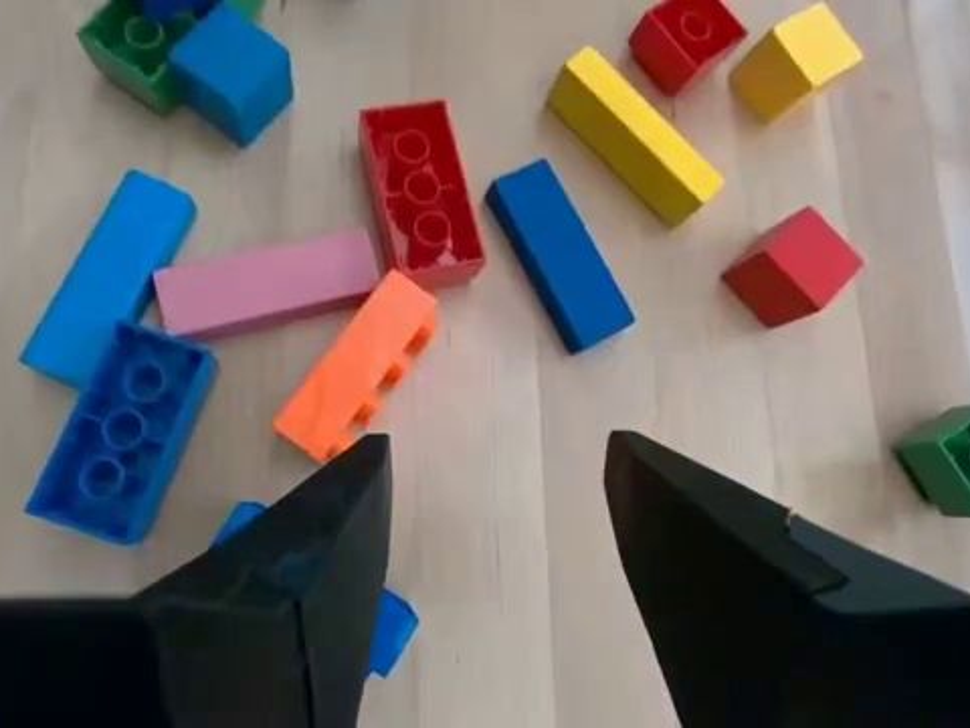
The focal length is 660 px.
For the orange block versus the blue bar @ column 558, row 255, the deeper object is the blue bar.
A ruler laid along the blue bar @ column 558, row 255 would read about 70 millimeters.
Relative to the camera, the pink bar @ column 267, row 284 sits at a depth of 225 millimeters.
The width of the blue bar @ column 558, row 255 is 28 millimeters.
